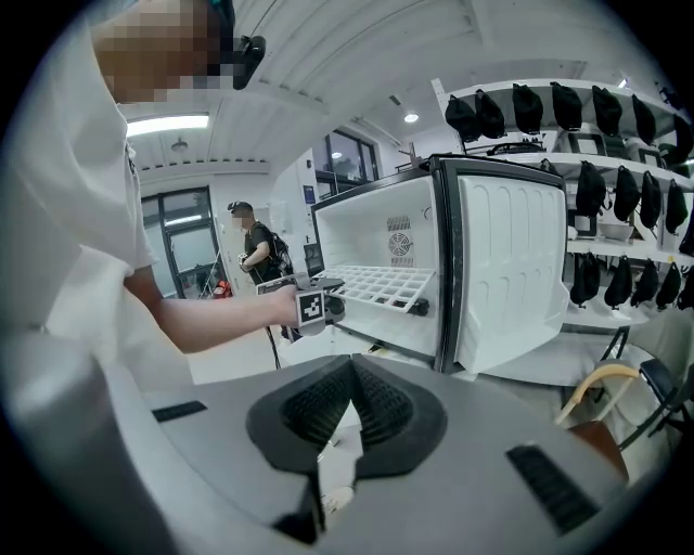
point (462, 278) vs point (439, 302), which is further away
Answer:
point (439, 302)
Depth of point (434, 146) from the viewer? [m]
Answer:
around 3.92 metres
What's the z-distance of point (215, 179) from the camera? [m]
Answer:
around 2.14 metres
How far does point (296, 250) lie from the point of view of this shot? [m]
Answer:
around 3.24 metres
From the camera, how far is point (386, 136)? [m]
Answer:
around 4.55 metres
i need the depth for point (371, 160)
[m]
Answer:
around 5.08 metres
